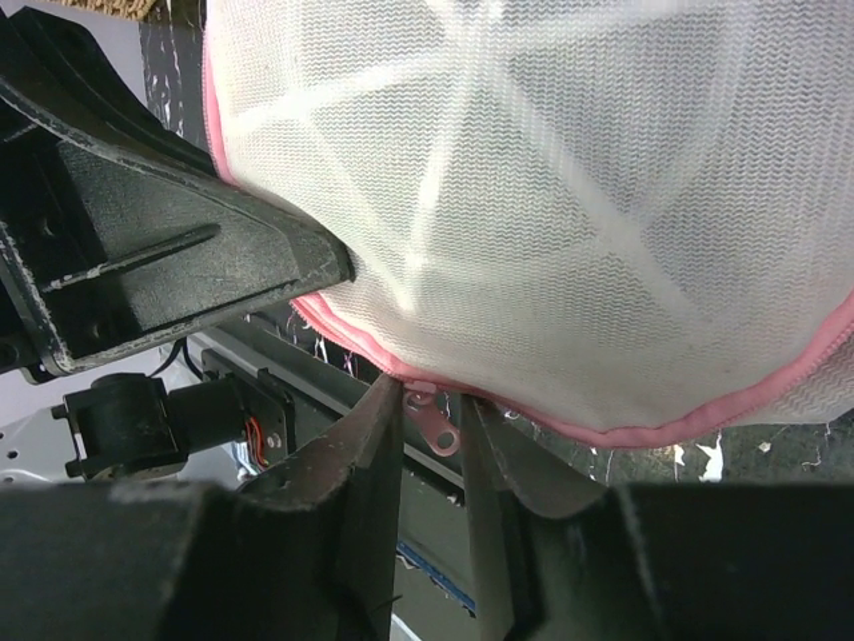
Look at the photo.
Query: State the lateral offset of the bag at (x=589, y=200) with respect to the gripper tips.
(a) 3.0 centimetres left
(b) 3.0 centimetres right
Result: b
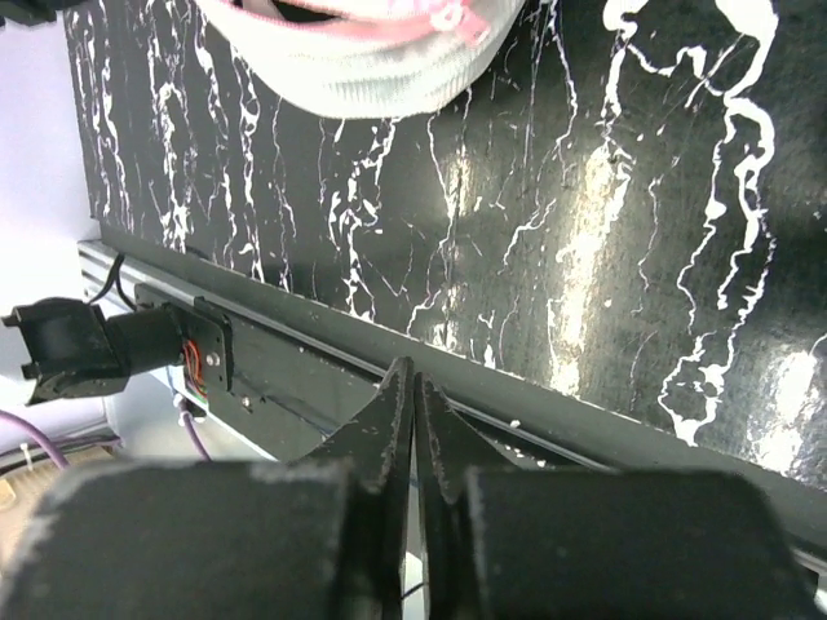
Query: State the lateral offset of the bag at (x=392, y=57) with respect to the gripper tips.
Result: 0.7 centimetres left
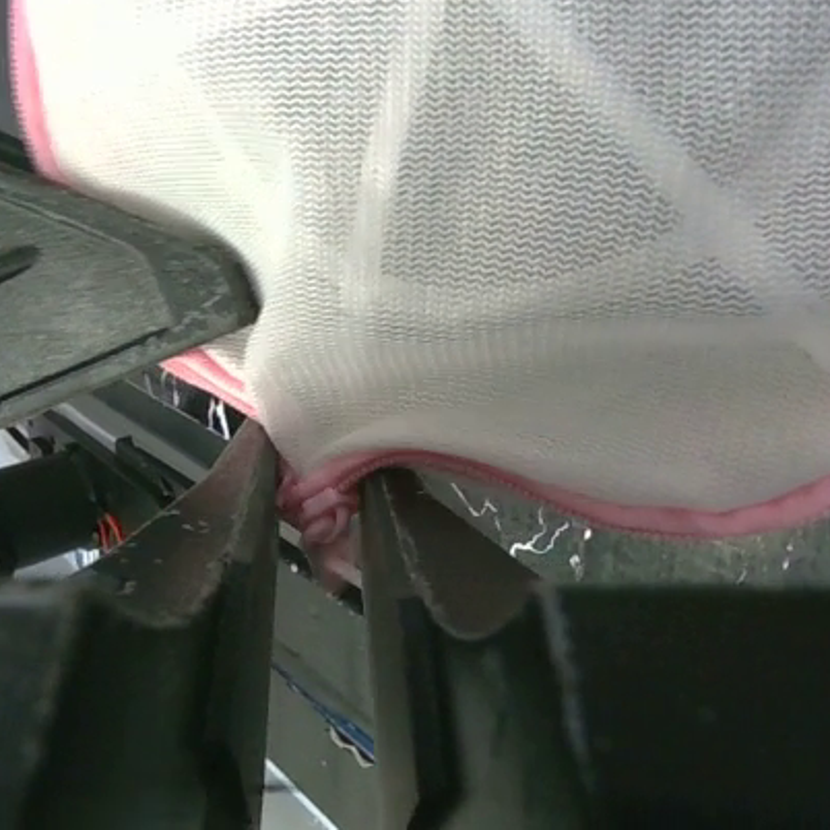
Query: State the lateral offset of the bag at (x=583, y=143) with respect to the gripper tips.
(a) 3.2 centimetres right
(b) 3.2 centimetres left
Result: a
